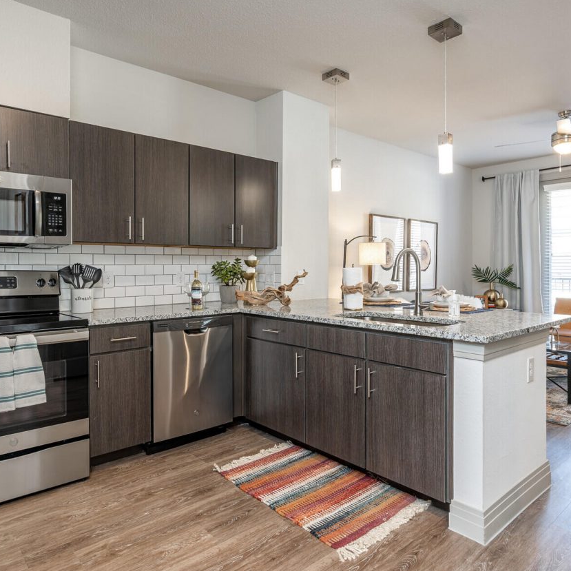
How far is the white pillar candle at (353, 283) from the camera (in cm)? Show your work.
Edges: (353, 267), (353, 310)
Actual size ≈ 28.9 cm
Size in pixels = 310 - 267 = 43 px
Focal length ≈ 460 px
Distance from the camera = focal length * actual size / size in pixels = 460 * 28.9 / 43 = 309.2 cm
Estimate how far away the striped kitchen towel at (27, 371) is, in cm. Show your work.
Edges: (26, 334), (30, 406)
Actual size ≈ 37.3 cm
Size in pixels = sqrt((30 - 26)^2 + (406 - 334)^2) = 72 px
Distance from the camera = focal length * actual size / size in pixels = 460 * 37.3 / 72 = 238.3 cm
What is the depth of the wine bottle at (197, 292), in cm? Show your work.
Edges: (196, 269), (196, 310)
Actual size ≈ 29.8 cm
Size in pixels = 310 - 269 = 41 px
Distance from the camera = focal length * actual size / size in pixels = 460 * 29.8 / 41 = 334.3 cm
